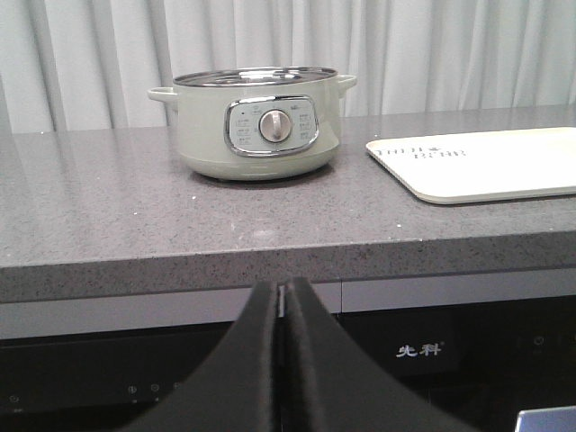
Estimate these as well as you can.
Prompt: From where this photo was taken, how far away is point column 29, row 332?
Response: 0.45 m

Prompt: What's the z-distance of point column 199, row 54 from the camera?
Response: 1.02 m

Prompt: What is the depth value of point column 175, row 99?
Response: 0.59 m

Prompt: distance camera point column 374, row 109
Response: 1.09 m

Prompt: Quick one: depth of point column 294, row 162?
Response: 0.57 m

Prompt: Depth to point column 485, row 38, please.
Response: 1.06 m

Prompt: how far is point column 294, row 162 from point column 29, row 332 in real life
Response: 0.35 m

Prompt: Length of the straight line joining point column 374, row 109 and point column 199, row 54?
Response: 0.44 m

